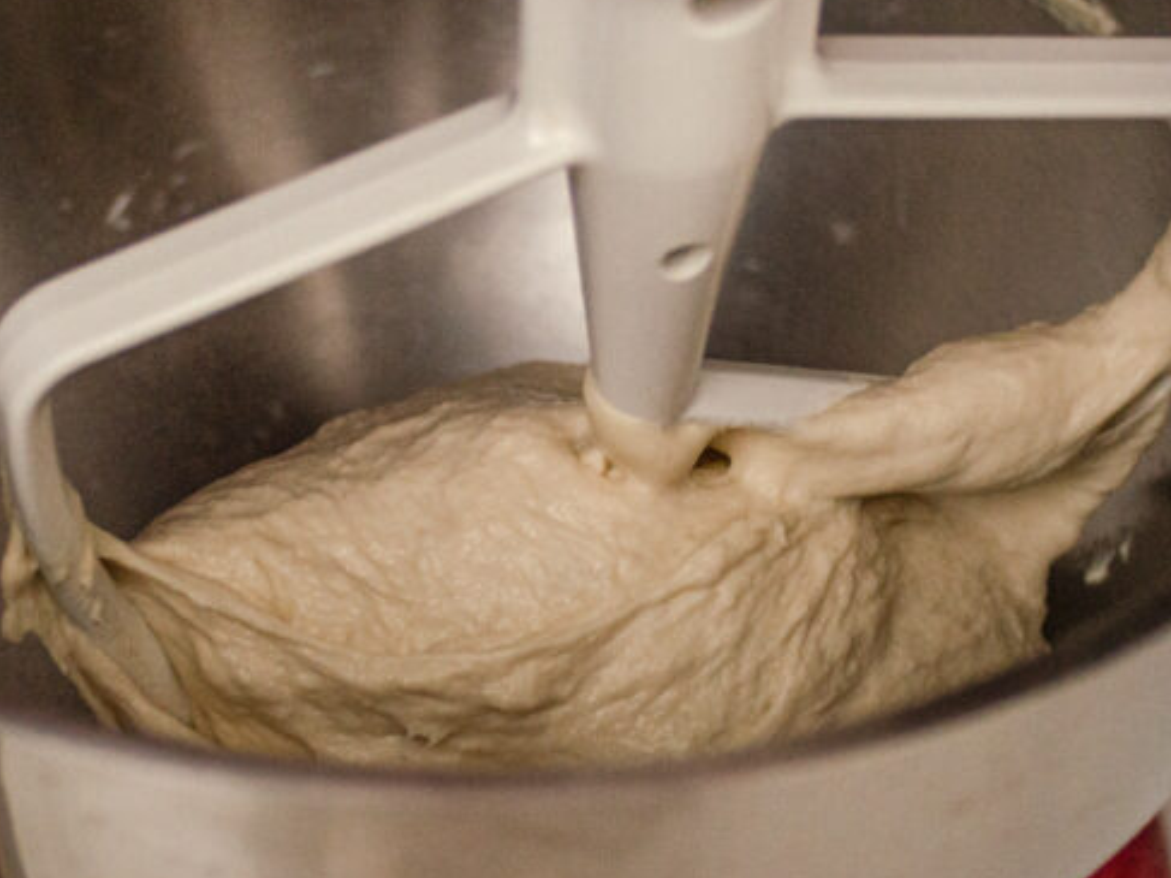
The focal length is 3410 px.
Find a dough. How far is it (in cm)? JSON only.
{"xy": [635, 568], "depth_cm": 38.3}
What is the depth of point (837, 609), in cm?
38.5
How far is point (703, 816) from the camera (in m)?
0.29
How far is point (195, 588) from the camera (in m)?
0.38
